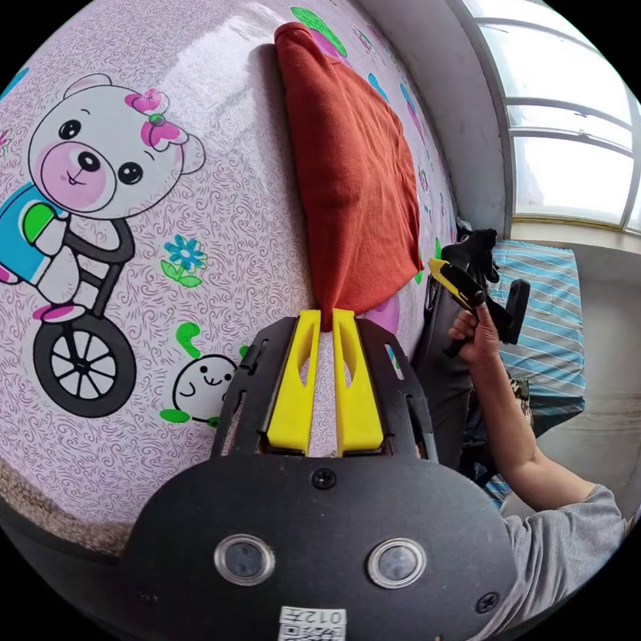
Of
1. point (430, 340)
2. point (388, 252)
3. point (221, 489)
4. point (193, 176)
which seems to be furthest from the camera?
point (430, 340)

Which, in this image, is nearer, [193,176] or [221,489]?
[221,489]

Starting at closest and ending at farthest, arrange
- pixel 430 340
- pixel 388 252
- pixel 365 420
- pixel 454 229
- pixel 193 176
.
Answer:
pixel 365 420 < pixel 193 176 < pixel 388 252 < pixel 430 340 < pixel 454 229

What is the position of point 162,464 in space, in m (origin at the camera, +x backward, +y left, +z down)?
(-0.091, 0.095, 0.088)

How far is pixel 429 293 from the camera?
0.512 metres

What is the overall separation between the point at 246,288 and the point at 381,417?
0.109 metres

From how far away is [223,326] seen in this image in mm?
124

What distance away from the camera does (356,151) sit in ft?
0.494

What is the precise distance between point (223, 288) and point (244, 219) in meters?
0.047

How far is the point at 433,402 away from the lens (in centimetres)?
36.8

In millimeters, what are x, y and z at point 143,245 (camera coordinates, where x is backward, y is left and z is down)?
(-83, 89, -37)

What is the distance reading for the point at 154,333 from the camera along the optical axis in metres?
0.093

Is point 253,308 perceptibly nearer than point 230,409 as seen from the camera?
No

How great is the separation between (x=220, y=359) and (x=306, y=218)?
127mm

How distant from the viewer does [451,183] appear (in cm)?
113.0

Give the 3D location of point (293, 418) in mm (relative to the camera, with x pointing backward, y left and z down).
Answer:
(-69, 9, 33)

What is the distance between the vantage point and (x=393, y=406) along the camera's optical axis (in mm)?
72

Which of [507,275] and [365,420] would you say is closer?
[365,420]

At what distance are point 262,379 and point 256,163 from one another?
0.464 ft

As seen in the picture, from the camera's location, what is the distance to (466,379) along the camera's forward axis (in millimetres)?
390

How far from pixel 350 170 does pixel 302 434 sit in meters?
0.175

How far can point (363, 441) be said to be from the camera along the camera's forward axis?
63 mm

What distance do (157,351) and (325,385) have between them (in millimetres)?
148
